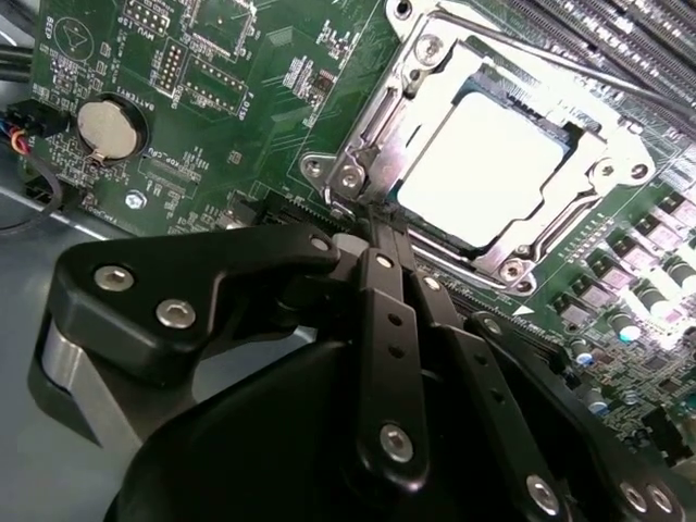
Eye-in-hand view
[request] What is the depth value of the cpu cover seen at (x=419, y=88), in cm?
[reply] 12.9 centimeters
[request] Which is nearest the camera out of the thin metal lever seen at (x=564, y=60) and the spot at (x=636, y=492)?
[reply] The spot at (x=636, y=492)
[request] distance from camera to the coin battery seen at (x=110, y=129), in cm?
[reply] 14.3 centimeters
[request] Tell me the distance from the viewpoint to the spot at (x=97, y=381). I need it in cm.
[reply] 6.7 centimeters
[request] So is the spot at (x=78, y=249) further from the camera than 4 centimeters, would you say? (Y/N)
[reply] Y
